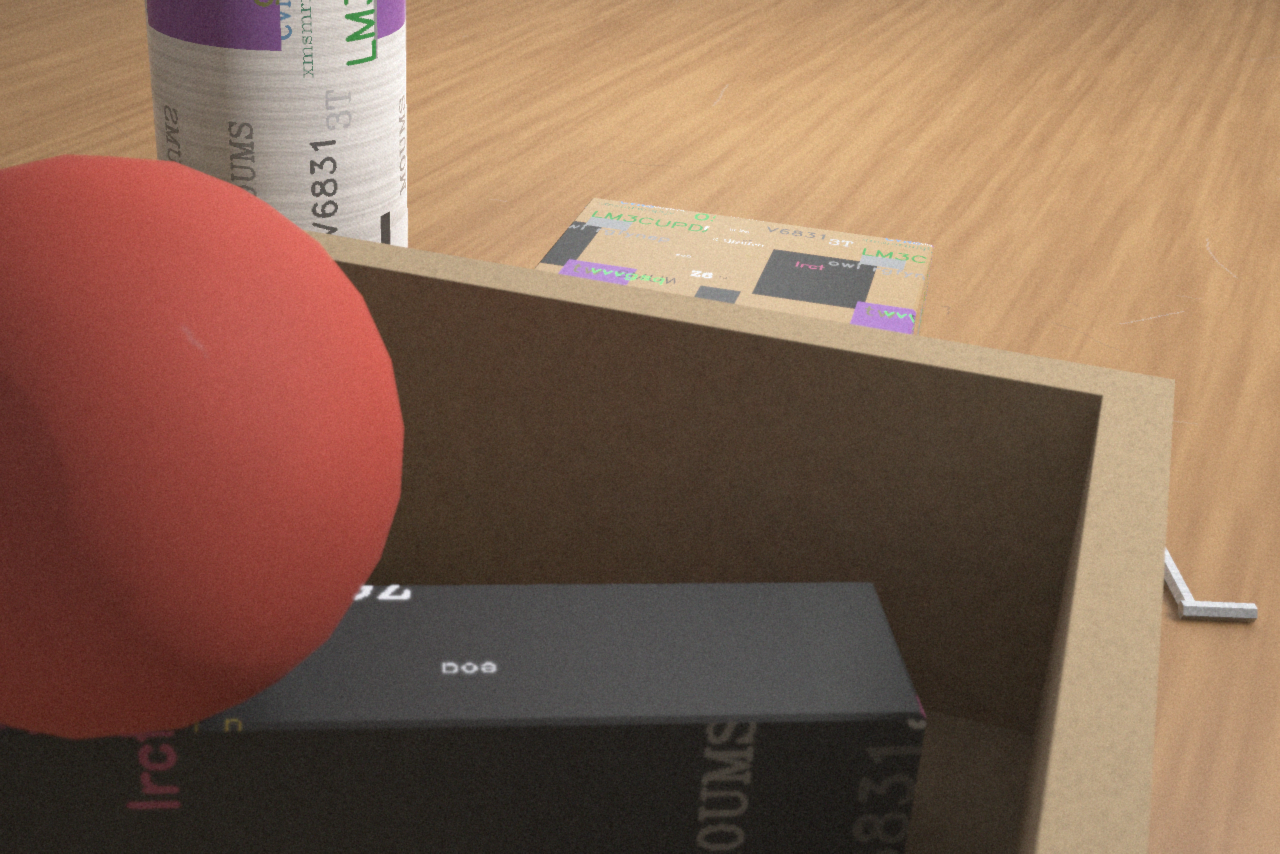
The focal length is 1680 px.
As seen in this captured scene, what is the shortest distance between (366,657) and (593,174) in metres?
0.37

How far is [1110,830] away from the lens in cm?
18.6

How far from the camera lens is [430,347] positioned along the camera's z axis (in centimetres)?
32.1

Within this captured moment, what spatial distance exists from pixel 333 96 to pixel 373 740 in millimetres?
248

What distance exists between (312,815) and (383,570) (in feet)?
0.35

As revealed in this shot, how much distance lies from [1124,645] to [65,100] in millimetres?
530

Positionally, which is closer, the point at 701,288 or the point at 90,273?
the point at 90,273

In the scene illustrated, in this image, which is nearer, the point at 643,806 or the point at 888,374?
the point at 643,806

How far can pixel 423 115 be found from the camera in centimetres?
64.8

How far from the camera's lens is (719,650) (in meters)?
0.26

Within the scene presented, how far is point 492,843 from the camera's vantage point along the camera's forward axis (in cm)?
25.0

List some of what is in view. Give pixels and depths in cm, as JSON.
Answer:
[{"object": "hex key", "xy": [1203, 607], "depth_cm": 36.1}]

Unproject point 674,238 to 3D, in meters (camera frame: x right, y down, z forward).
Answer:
(0.008, -0.046, 0.412)

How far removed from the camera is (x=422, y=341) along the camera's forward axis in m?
0.32

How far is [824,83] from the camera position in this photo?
2.358 feet

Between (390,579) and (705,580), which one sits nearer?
(705,580)

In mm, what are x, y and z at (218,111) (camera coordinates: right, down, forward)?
(-111, -83, 442)

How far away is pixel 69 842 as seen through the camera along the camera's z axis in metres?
0.24
